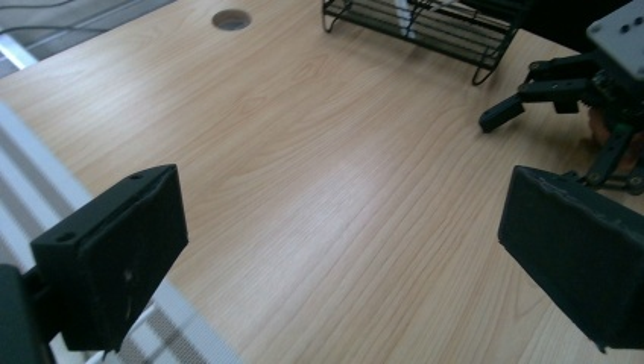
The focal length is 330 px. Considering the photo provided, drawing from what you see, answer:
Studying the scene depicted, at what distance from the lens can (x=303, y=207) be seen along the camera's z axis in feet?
0.875

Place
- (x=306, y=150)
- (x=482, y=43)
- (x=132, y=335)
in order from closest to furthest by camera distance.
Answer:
(x=132, y=335) < (x=306, y=150) < (x=482, y=43)

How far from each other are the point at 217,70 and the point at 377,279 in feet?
0.892

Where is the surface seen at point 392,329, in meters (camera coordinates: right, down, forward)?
(0.047, 0.098, 0.218)

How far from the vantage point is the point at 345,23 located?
0.421m

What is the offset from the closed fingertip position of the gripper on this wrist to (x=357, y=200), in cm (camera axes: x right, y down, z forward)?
(2.0, 1.4, 16.1)

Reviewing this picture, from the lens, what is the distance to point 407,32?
0.361m

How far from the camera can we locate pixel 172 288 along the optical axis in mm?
225

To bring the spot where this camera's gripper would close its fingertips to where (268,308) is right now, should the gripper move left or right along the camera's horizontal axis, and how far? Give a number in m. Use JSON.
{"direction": "left", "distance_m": 0.046}

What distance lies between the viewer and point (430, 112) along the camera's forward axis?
1.112ft

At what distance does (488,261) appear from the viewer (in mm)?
250

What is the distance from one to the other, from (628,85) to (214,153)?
31.8cm

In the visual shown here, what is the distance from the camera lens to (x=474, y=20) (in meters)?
0.414

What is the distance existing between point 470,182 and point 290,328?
195mm

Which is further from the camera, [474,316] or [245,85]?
[245,85]

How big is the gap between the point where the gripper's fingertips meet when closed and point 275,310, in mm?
144

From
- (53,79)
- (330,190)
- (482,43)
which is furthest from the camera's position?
(482,43)

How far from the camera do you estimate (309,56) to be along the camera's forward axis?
377mm

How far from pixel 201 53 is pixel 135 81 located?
76 mm

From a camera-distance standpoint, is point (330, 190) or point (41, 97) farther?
point (41, 97)

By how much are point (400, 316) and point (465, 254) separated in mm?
73

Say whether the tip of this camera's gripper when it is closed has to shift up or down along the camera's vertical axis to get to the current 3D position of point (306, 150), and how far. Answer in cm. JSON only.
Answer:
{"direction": "up", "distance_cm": 3.0}

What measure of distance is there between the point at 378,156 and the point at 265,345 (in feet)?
0.590

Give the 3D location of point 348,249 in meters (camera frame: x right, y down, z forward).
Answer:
(0.020, 0.051, 0.248)

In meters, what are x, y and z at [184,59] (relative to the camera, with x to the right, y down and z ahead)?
(-0.152, -0.135, 0.362)

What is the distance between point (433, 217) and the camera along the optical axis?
0.882 ft

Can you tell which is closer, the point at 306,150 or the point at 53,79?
the point at 306,150
